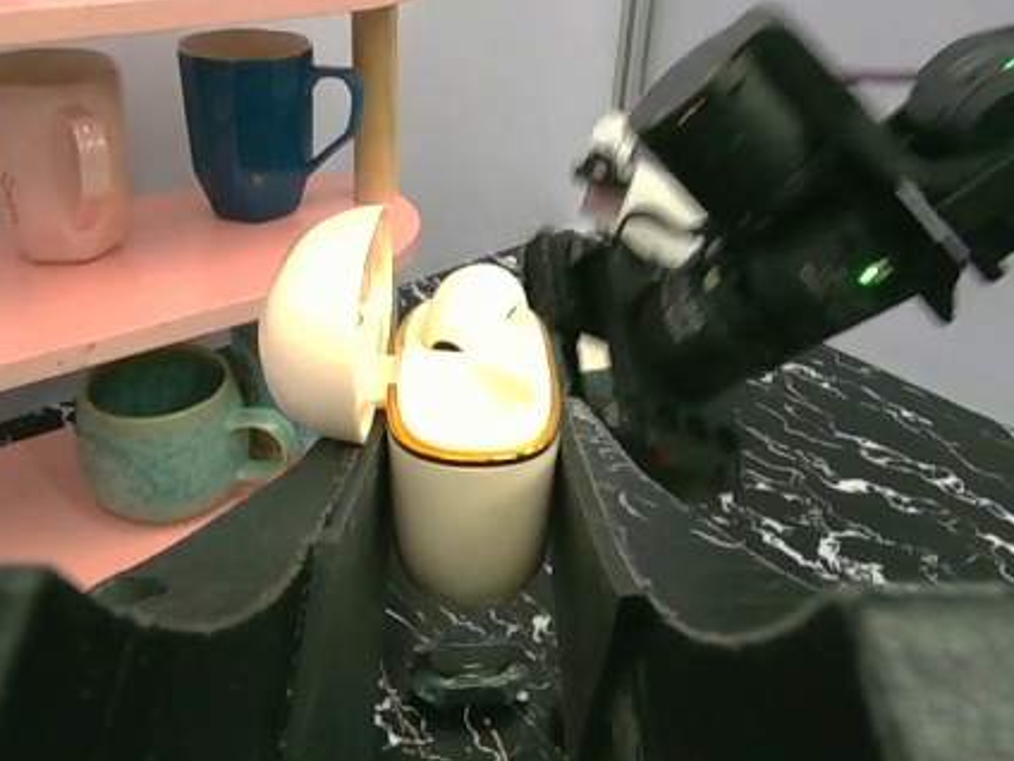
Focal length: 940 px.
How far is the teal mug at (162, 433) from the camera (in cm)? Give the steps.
Actual size ~ 10.5 cm
Opposite edges: (85, 472), (241, 394)
Apparent size = sqrt((241 - 85)**2 + (472 - 394)**2) = 174 px
Depth = focal length * actual size / apparent size = 940 * 10.5 / 174 = 56.7 cm
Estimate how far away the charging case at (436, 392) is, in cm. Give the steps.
Actual size ~ 5.1 cm
Opposite edges: (311, 228), (547, 539)
Apparent size = sqrt((547 - 311)**2 + (539 - 228)**2) = 390 px
Depth = focal length * actual size / apparent size = 940 * 5.1 / 390 = 12.3 cm
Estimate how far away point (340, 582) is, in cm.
8.2
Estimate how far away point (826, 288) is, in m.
0.338
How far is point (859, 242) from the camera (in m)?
0.329
